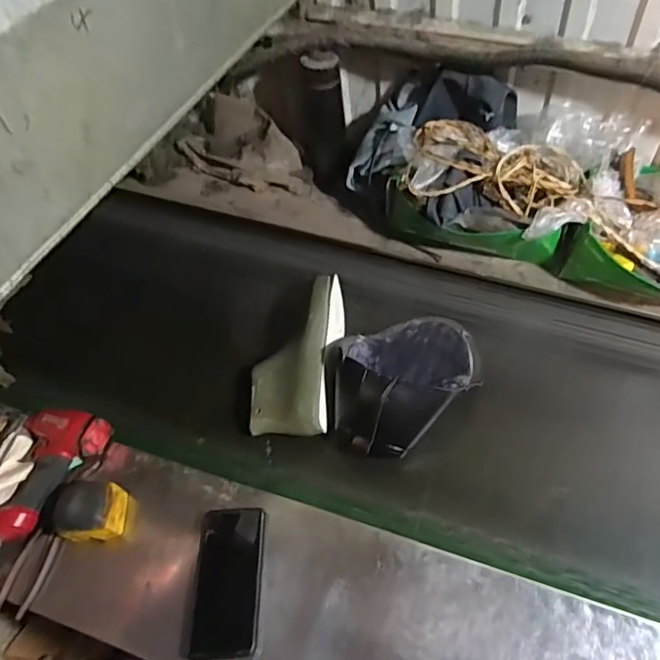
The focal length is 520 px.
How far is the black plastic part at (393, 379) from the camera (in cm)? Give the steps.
Endpoints: (328, 381), (478, 381)
True span ≈ 21.9 cm
Span in the image = 478 − 328 = 150 px
Distance = focal length × true span / span in the image = 520 × 21.9 / 150 = 75.9 cm
